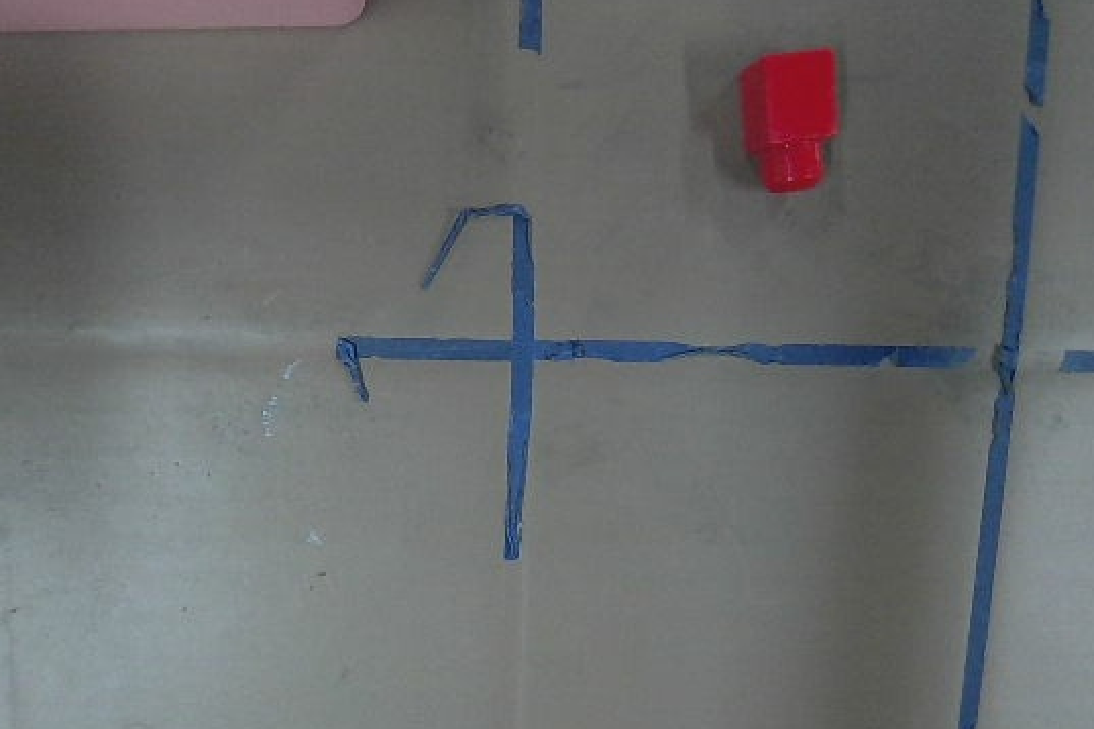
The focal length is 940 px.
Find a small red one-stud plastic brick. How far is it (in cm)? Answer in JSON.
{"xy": [787, 119], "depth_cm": 40.6}
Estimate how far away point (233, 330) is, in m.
0.438
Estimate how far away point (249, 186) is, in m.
0.428
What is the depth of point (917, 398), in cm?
46.1
